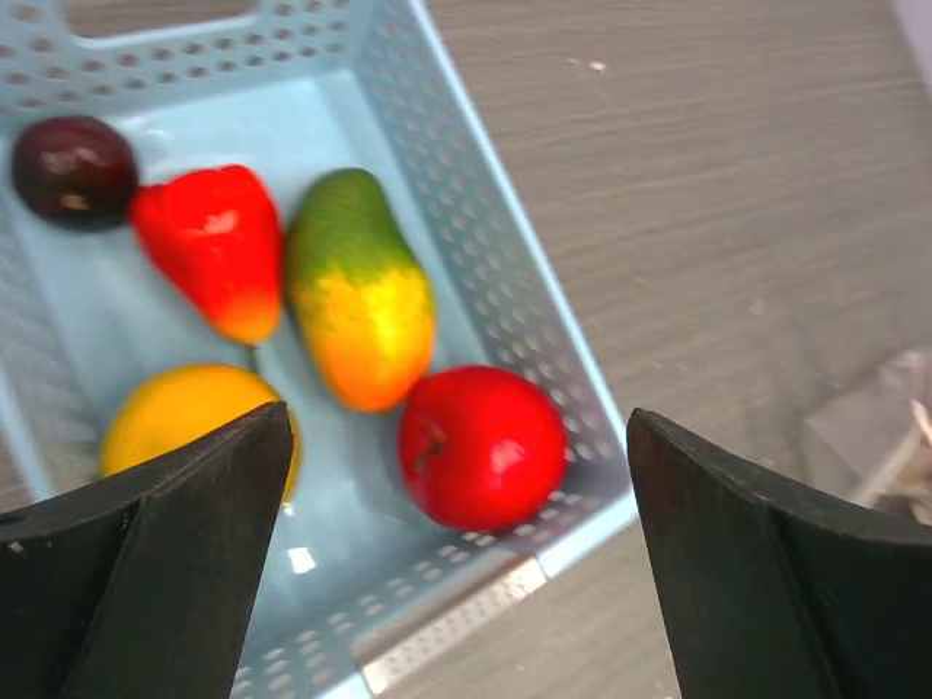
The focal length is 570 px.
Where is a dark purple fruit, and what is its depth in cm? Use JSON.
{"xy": [76, 175], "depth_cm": 23.8}
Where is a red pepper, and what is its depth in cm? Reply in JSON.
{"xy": [208, 229], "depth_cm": 23.1}
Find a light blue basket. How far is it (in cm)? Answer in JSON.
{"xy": [296, 91], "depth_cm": 32.0}
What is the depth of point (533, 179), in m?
0.371
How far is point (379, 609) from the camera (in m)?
0.236
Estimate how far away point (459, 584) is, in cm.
23.4
